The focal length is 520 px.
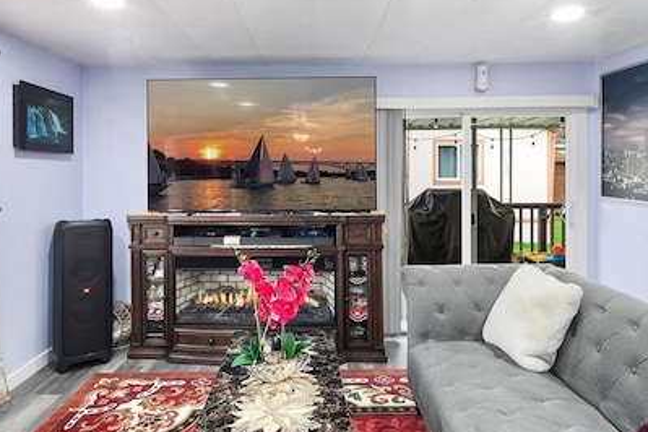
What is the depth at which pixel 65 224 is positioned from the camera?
3566 millimetres

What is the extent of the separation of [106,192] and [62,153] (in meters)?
0.53

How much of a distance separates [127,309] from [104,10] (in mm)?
2390

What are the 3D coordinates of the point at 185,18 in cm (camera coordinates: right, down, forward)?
(-81, -114, 305)

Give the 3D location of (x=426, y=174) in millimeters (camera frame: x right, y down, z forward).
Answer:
(905, -360, 4632)

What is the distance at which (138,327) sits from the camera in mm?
3844

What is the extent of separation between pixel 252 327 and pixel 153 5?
88.2 inches

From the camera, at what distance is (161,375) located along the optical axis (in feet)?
11.3

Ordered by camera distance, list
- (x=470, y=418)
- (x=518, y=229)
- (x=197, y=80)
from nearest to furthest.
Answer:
(x=470, y=418), (x=197, y=80), (x=518, y=229)

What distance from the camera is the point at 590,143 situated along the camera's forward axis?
14.4ft

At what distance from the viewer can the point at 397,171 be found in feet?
14.3

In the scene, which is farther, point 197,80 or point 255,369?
point 197,80

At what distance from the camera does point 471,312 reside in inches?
106

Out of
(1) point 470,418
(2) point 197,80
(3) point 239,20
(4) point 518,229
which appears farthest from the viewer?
(4) point 518,229

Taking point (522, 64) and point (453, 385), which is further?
point (522, 64)

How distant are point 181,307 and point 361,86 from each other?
2209 mm

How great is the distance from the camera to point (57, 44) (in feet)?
11.6

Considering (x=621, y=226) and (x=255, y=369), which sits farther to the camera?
(x=621, y=226)

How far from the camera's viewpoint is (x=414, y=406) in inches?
115

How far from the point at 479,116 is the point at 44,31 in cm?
330

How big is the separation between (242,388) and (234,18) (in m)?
2.16

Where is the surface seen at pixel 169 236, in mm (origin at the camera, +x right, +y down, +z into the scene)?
(-1162, 157, 3845)

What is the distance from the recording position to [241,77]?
14.2 feet
